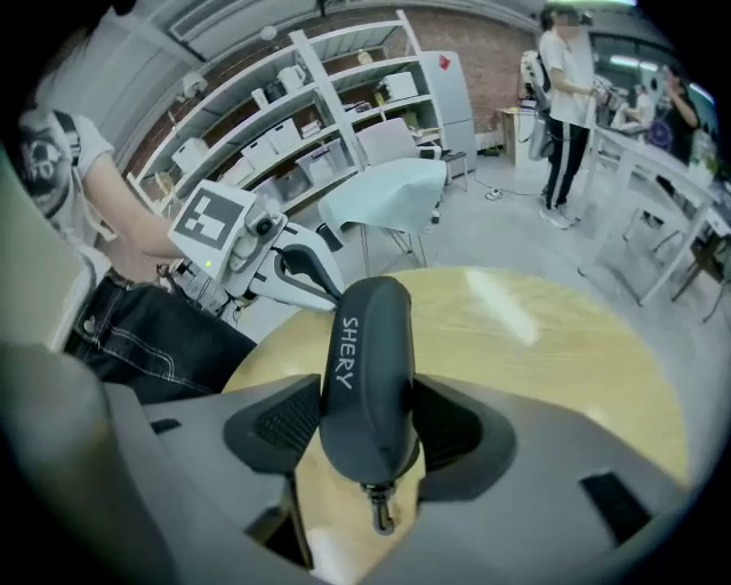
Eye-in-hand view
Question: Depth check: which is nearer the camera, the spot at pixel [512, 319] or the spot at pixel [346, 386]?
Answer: The spot at pixel [346, 386]

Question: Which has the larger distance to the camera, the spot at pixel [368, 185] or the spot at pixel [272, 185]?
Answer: The spot at pixel [272, 185]

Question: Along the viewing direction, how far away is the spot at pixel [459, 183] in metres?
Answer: About 1.69m

